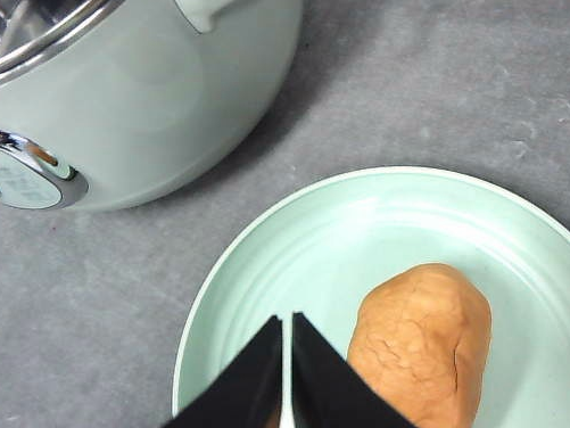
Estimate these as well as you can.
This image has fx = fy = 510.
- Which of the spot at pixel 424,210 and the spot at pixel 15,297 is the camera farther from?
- the spot at pixel 15,297
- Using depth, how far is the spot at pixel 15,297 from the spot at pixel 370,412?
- 319 millimeters
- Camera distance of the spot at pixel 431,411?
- 180 millimeters
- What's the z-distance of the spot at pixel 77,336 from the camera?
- 309 millimeters
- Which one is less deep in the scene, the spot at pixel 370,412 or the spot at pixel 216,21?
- the spot at pixel 370,412
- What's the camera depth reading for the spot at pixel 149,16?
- 214 millimeters
